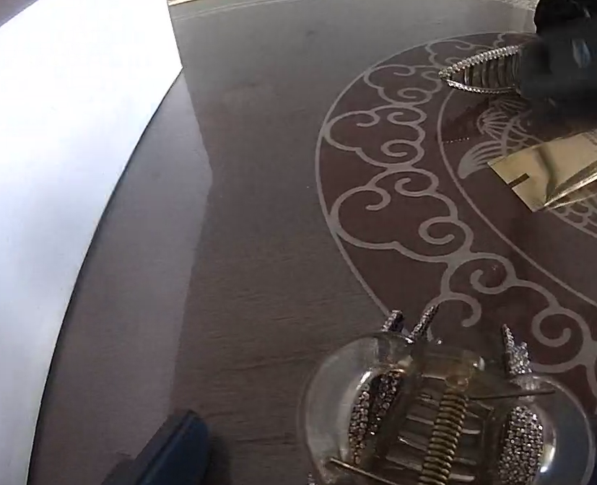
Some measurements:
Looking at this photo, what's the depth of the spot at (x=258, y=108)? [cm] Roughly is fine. 23 cm
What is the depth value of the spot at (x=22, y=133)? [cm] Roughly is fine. 14 cm
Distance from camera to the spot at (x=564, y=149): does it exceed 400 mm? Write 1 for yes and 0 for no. 0
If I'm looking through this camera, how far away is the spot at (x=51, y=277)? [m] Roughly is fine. 0.15 m
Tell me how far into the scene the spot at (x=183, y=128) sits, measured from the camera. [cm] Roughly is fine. 23 cm
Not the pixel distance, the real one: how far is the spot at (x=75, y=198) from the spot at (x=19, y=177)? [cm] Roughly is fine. 4 cm
